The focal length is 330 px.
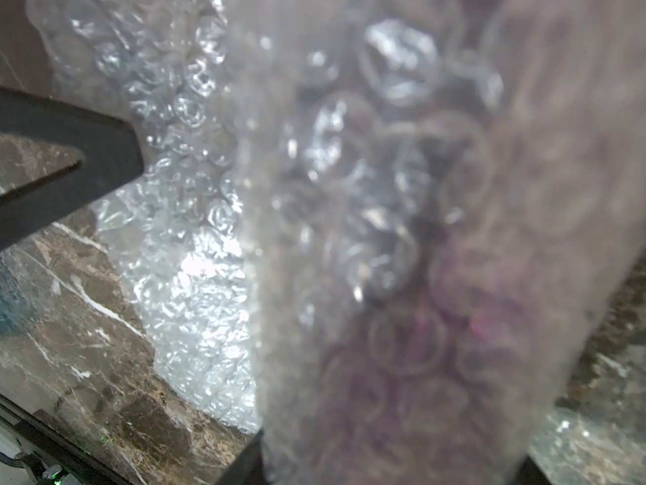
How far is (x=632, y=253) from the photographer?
0.066 metres

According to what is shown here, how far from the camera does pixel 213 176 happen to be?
121 millimetres

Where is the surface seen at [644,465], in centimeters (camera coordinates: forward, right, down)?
(7.9, 9.2, 6.0)

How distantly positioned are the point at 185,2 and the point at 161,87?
0.089 feet

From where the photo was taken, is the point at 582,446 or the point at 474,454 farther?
the point at 582,446

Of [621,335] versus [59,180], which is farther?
[59,180]

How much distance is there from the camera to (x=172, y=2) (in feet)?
0.346

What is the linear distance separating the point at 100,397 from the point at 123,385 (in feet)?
0.151

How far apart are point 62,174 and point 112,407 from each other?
0.701 feet

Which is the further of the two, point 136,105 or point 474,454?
point 136,105

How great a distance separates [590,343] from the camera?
3.05 inches

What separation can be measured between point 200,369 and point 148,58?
0.425ft

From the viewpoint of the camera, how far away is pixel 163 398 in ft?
0.723

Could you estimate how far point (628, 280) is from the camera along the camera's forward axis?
69mm

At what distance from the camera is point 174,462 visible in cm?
25.0

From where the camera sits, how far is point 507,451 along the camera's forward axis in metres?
0.066

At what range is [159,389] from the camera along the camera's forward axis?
21.9cm

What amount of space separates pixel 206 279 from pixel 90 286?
0.361 feet

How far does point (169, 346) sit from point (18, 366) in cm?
25.2

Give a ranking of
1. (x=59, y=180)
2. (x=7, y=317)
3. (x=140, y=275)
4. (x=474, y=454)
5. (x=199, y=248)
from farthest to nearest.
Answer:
(x=7, y=317) → (x=140, y=275) → (x=199, y=248) → (x=59, y=180) → (x=474, y=454)

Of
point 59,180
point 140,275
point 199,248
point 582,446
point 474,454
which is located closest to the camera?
point 474,454

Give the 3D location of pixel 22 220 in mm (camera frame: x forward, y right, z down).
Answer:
(111, -83, -6)

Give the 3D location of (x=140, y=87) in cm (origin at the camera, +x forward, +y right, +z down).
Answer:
(12.7, -6.0, -4.9)
